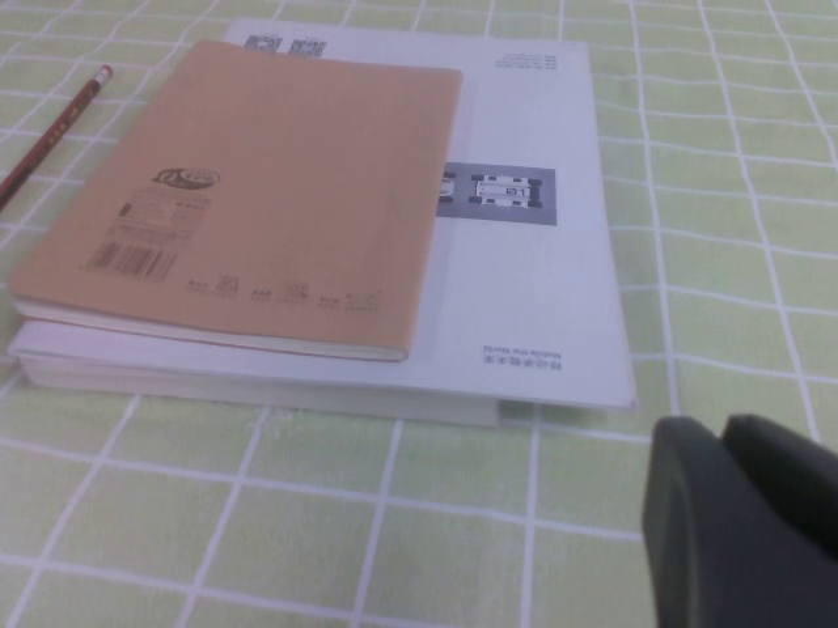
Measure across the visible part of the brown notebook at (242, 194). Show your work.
Real span: about 14.2 cm
Edges: (93, 177), (434, 218)
Span in the image = sqrt((434 - 93)^2 + (218 - 177)^2) = 343 px
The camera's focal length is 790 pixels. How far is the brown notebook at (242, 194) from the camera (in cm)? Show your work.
Depth = focal length * real span / span in the image = 790 * 14.2 / 343 = 32.7 cm
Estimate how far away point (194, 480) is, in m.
0.260
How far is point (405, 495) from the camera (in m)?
0.256
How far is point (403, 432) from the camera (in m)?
0.274
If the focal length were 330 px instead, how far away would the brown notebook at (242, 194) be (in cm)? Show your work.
Depth = focal length * real span / span in the image = 330 * 14.2 / 343 = 13.7 cm
